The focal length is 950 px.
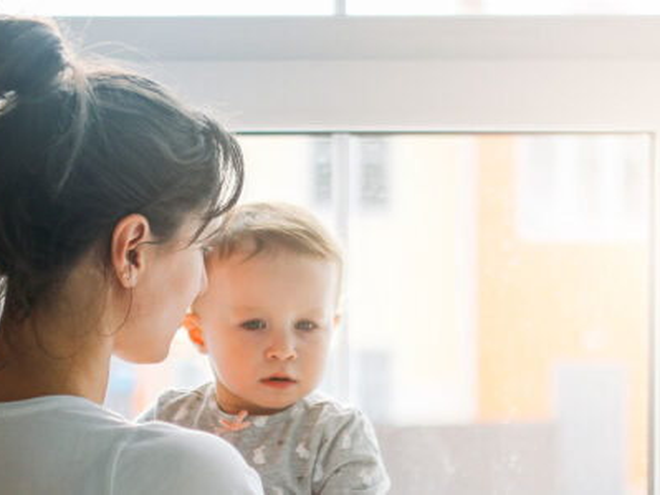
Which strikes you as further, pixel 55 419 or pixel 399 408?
pixel 399 408

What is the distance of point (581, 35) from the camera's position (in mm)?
1122

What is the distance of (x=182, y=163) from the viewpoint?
78 cm

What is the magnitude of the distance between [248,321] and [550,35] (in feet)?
1.60

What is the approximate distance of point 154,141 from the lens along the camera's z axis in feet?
2.49

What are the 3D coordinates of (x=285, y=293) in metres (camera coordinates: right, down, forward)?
(-0.05, 0.05, 1.09)

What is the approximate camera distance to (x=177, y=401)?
1165 mm

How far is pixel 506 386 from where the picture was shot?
1.20 meters

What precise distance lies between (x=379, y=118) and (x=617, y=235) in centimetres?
33

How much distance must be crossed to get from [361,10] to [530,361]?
48cm

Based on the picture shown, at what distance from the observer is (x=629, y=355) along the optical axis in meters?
1.19

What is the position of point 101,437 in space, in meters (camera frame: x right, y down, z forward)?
(-0.17, 0.14, 0.70)

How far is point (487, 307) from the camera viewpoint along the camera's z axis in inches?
47.1

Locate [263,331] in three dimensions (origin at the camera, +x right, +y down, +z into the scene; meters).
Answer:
(-0.08, 0.10, 1.09)

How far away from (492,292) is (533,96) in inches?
9.7

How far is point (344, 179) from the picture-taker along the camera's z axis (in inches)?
46.3

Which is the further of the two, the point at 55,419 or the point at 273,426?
the point at 273,426

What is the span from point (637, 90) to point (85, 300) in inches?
28.0

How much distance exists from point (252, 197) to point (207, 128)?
38cm

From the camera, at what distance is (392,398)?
120 centimetres
